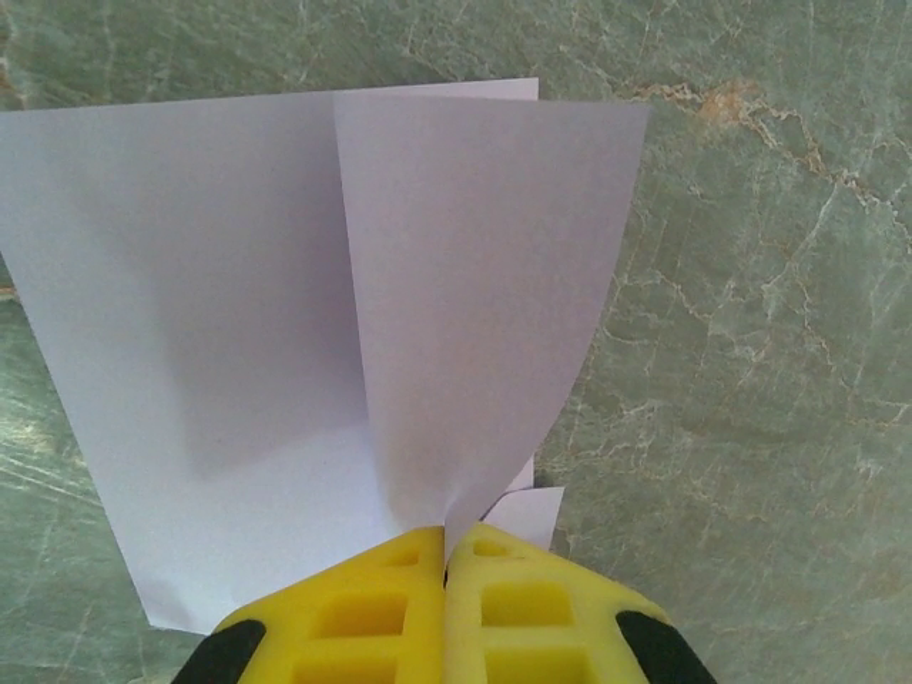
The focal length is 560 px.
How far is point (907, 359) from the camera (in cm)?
23.7
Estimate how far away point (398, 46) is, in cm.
10.1
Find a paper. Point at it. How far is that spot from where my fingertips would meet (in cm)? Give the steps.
Where the fingertips would meet: at (456, 550), depth ≈ 9.4 cm
Paper: at (178, 235), depth ≈ 9.5 cm
Forward = object depth − fingertip depth = 9.5 − 9.4 = 0.1 cm
Right of the fingertips ≈ -4.7 cm
Down from the fingertips ≈ -5.3 cm
Distance = √(forward² + right² + down²) = √(0.1² + (-4.7)² + (-5.3)²) = 7.1 cm
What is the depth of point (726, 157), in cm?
14.8
